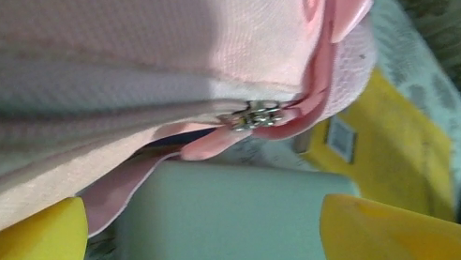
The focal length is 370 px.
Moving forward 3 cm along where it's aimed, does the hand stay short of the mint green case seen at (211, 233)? Yes.
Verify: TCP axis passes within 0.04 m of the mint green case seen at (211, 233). No.
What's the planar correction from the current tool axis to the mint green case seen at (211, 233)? Right: 0.5 cm and down: 7.7 cm.
